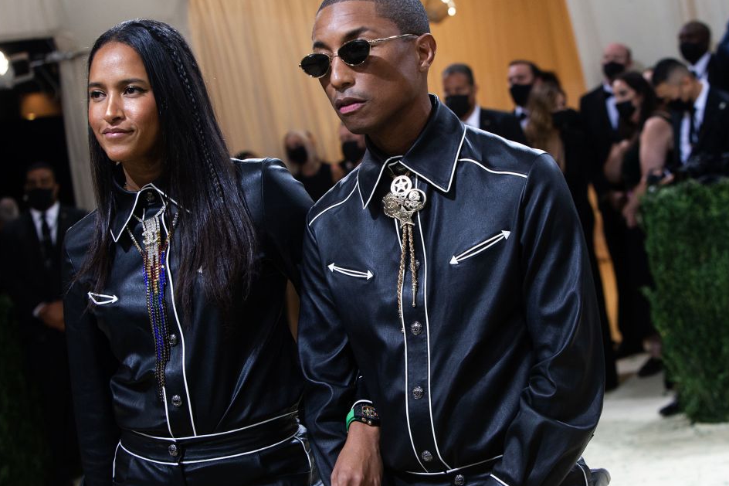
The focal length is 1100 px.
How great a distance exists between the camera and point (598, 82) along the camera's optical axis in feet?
29.6

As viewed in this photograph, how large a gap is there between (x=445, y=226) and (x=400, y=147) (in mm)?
198

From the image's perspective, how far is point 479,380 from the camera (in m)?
1.95

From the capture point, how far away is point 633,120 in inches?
298

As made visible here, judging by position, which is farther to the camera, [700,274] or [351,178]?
[700,274]

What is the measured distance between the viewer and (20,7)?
25.8 feet

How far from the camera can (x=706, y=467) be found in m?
5.26

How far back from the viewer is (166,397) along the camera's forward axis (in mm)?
2370

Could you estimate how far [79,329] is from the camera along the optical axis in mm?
2585

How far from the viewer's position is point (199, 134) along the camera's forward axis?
2.47m

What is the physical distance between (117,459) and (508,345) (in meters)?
1.04

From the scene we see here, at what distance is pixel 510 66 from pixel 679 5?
1.47 metres

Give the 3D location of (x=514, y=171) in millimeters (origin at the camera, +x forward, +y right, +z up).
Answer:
(1992, 272, 128)

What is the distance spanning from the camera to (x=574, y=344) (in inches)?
74.9

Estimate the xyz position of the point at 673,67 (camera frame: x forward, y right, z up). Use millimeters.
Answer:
(6806, 1911, 1083)

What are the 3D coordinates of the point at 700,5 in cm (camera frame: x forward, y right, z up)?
(841, 256, 181)

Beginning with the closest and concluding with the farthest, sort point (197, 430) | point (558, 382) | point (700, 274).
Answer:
point (558, 382)
point (197, 430)
point (700, 274)

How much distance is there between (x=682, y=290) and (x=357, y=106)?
4290 millimetres

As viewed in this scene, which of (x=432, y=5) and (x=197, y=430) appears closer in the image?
(x=197, y=430)

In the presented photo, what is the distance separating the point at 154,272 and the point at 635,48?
23.5 feet

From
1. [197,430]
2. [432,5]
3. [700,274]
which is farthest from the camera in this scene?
[432,5]

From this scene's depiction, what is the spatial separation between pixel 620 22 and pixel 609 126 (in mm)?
1428
